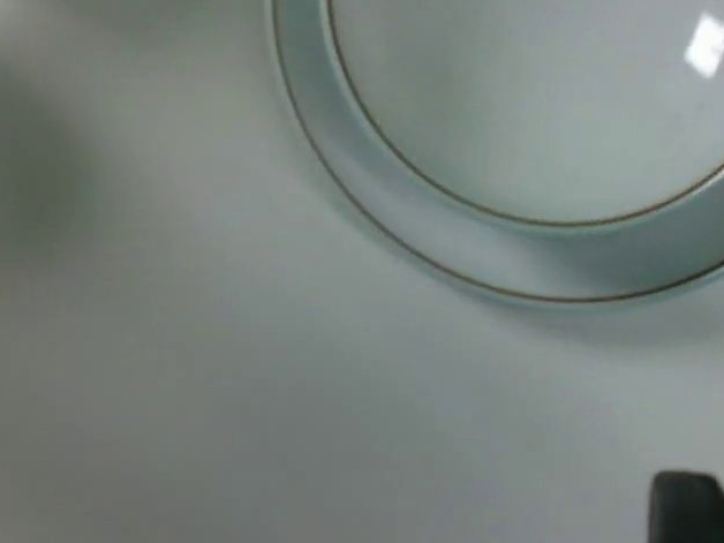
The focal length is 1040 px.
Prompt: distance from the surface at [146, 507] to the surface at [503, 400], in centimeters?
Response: 11.6 cm.

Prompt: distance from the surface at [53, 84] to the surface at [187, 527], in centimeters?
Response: 14.4 cm.

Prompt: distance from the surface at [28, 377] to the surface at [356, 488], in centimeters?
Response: 10.8 cm.

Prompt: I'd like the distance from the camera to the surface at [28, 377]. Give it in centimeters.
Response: 34.8 cm.

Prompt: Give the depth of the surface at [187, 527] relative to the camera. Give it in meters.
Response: 0.341 m.

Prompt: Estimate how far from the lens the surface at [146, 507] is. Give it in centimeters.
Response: 34.3 cm.

